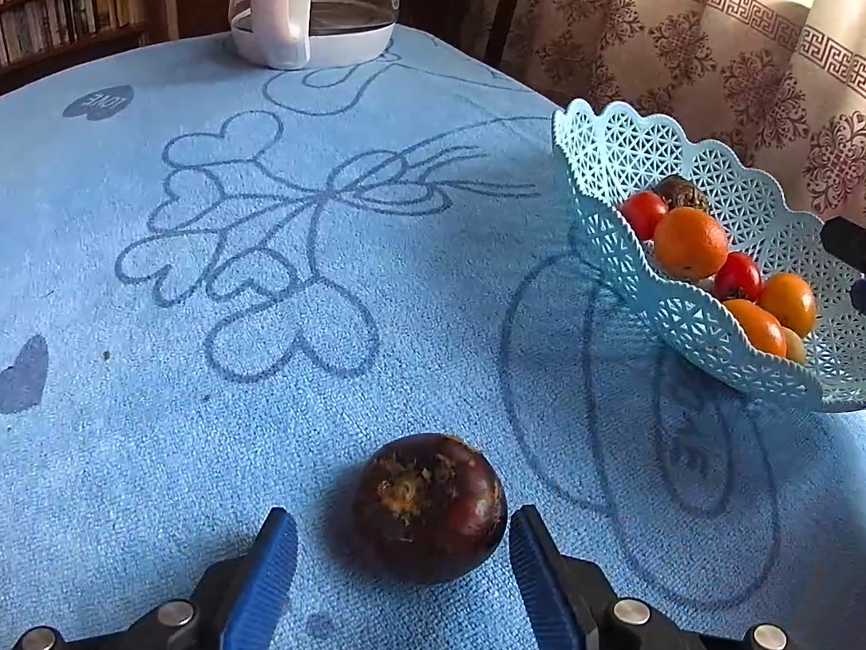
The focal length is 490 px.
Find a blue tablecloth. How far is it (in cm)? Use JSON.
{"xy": [169, 424], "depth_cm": 14.6}
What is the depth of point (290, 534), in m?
0.114
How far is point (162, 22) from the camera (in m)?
1.230
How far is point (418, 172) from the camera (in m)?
0.247
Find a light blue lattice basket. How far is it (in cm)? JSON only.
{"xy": [648, 312], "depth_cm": 16.3}
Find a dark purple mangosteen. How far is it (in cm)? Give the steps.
Position in the image: (429, 505)
Endpoints: (421, 583), (437, 433)
Size in pixels = sqrt((437 - 421)**2 + (583 - 433)**2) = 151 px
Real size ~ 3.9 cm
Distance from the camera = focal length * real size / size in pixels = 490 * 3.9 / 151 = 12.7 cm
